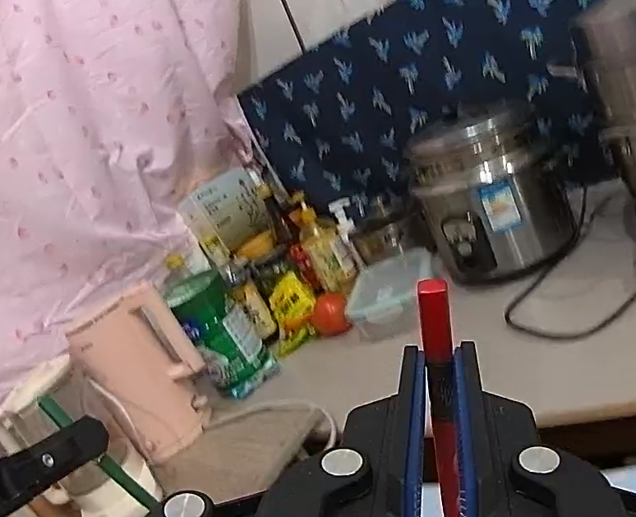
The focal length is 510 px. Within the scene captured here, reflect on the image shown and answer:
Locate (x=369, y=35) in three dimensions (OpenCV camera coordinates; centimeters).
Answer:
(9.1, -46.3, 99.2)

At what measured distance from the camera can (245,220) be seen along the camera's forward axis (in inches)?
47.65

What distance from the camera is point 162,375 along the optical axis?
747 millimetres

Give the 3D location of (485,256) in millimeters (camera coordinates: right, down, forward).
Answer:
(258, -2, 759)

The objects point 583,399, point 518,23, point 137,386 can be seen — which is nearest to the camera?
point 583,399

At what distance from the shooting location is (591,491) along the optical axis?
0.195 feet

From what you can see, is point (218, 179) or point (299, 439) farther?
point (218, 179)

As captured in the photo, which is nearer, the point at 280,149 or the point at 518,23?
the point at 518,23

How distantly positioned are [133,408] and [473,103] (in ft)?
2.727

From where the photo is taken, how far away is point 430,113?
3.328 ft

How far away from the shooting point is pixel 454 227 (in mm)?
770

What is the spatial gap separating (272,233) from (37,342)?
0.594 m

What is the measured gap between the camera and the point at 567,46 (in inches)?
31.38

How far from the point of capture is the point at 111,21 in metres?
0.955

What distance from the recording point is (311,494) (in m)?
0.070

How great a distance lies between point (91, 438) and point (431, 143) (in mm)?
672

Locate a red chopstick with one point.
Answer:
(435, 318)

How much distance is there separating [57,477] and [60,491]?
0.625 m
